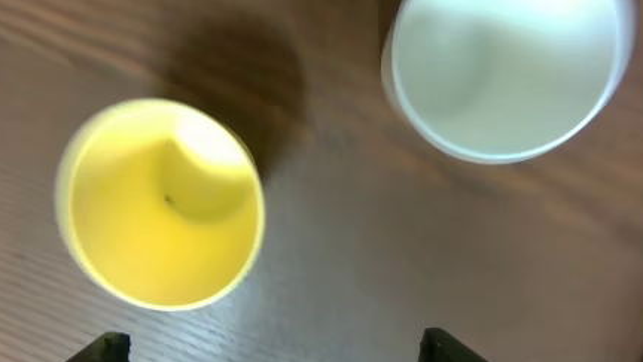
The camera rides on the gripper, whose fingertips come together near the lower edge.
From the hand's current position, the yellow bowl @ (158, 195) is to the left.
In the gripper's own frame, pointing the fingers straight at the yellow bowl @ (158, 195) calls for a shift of 0.05 m left and 0.04 m down.
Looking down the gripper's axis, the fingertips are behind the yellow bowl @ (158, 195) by 0.15 m.
